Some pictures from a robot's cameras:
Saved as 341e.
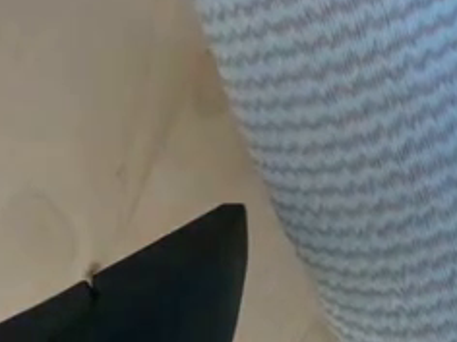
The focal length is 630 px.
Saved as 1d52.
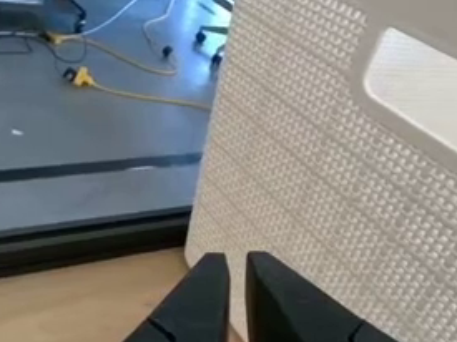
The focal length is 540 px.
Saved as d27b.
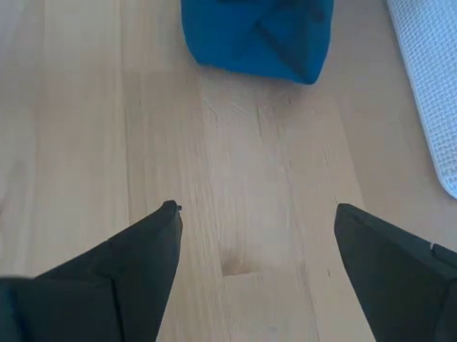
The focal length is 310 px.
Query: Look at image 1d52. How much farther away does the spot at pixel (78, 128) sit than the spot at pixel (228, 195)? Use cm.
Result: 173.5
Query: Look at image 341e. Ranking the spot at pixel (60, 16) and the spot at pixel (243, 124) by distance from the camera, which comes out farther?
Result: spot at pixel (60, 16)
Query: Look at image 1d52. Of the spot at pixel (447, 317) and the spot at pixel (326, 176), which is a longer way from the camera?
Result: spot at pixel (326, 176)
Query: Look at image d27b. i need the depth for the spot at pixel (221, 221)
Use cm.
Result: 17.2
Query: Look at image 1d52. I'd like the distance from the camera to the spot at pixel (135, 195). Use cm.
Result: 175.4
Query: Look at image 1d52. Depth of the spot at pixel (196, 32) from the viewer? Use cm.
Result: 328.8
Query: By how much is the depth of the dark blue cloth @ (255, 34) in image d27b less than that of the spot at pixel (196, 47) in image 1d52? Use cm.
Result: 293.9
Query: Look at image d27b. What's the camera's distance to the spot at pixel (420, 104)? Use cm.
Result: 22.0
